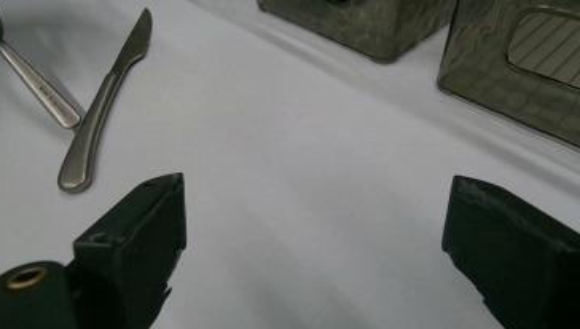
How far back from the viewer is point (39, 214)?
0.183 m

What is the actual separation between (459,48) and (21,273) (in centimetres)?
21.6

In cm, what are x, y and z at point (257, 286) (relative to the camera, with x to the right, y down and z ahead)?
(-1.4, 5.1, 14.4)

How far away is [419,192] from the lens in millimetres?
167

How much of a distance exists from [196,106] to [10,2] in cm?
34.5

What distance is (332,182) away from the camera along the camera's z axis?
0.176 meters

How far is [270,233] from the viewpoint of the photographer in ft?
0.527

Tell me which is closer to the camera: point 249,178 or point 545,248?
point 545,248

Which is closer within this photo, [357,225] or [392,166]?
[357,225]

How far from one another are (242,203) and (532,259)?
12.8cm

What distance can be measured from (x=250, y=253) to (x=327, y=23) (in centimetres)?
18.5

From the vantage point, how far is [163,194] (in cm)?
8.0

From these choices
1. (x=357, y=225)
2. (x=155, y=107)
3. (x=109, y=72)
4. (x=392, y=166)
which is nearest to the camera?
(x=357, y=225)

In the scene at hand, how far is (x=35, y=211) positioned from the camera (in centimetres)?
18.5

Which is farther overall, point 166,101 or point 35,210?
point 166,101

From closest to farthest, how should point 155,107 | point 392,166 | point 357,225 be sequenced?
point 357,225 → point 392,166 → point 155,107

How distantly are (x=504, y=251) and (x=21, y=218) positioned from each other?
0.722ft

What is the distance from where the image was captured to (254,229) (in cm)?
16.3

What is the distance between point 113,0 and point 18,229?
0.957ft

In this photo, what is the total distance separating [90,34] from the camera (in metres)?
0.322

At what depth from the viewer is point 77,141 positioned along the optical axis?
214 millimetres

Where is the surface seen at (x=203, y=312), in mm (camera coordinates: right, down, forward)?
(-35, 60, 139)

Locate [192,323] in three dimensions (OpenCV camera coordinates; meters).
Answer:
(-0.039, 0.063, 0.136)
